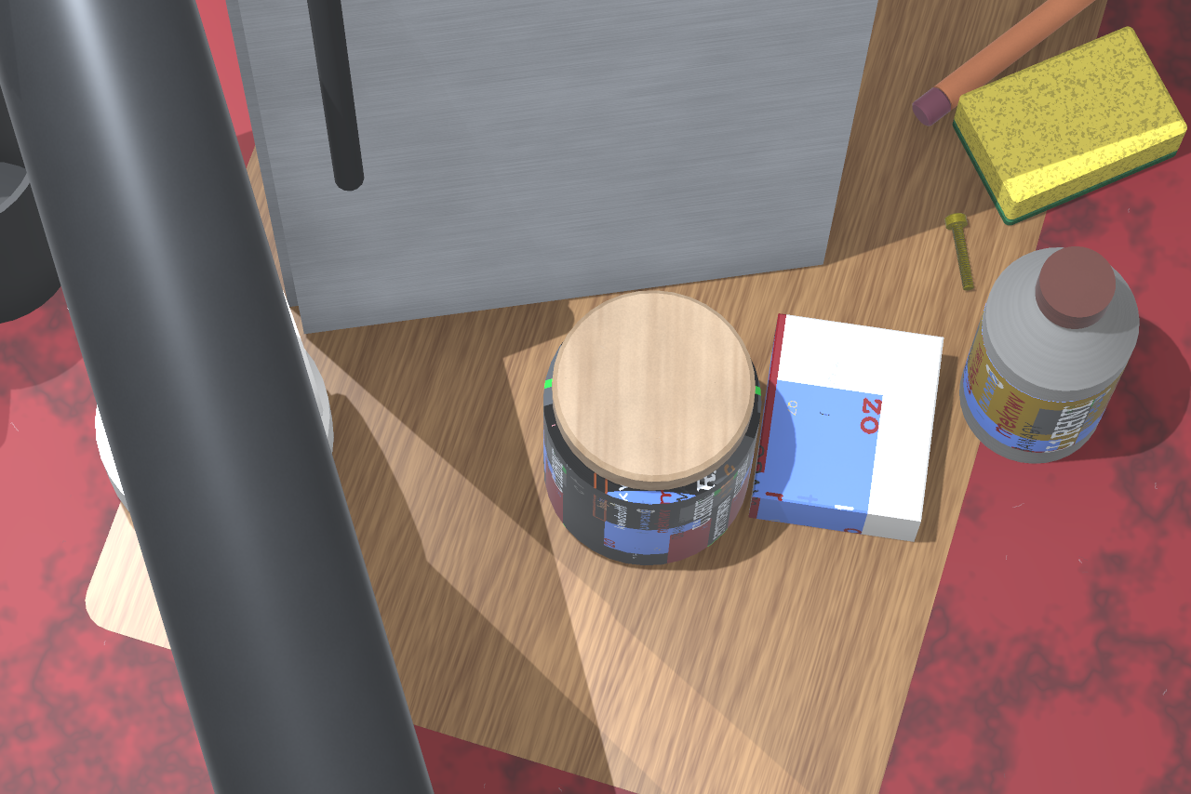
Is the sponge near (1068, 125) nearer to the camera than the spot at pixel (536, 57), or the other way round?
The closer one is the spot at pixel (536, 57).
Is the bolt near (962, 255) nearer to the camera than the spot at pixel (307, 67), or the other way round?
The closer one is the spot at pixel (307, 67).
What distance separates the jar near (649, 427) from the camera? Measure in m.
The jar near (649, 427) sits about 1.31 m away.
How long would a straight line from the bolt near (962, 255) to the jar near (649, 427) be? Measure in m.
Best guess: 0.21 m.
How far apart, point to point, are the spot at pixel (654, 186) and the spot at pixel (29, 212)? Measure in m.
About 0.26 m.
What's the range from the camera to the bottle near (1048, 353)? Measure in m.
The camera is 1.33 m from the bottle near (1048, 353).
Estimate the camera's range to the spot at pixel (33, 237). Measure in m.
Estimated at 1.39 m.
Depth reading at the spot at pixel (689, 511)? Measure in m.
Close to 1.34 m.
